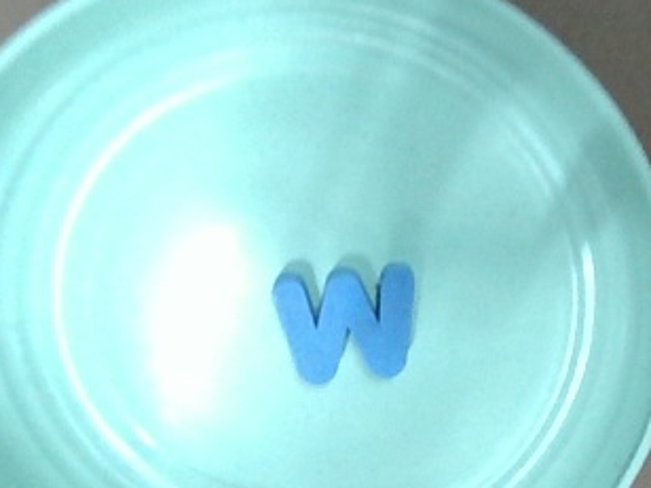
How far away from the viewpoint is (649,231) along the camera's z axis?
20.1 centimetres

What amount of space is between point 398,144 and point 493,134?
0.083 feet

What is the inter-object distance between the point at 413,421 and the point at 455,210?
65mm

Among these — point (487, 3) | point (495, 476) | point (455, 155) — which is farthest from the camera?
point (495, 476)

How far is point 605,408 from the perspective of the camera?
0.735 ft

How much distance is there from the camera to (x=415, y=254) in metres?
0.226

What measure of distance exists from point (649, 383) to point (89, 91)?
0.164 m

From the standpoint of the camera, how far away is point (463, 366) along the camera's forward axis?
9.19 inches

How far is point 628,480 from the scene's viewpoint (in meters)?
0.214

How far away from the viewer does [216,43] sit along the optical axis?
0.211 meters

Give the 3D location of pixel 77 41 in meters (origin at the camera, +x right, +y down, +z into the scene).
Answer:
(-0.057, -0.047, 0.201)

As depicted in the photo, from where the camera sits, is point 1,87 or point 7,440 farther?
point 7,440

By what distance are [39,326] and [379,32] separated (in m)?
0.123

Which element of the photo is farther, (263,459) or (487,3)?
(263,459)

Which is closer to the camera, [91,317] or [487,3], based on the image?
[487,3]

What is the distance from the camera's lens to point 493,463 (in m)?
0.241

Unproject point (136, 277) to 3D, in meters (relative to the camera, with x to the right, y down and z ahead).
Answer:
(-0.051, 0.010, 0.233)

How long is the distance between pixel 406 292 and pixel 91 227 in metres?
0.086

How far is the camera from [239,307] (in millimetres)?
233

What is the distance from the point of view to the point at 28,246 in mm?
228

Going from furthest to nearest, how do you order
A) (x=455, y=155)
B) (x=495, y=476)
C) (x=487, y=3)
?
(x=495, y=476) > (x=455, y=155) > (x=487, y=3)

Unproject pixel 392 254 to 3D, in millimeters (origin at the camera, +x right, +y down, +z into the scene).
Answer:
(19, 3, 226)

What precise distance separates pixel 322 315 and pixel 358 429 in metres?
0.041
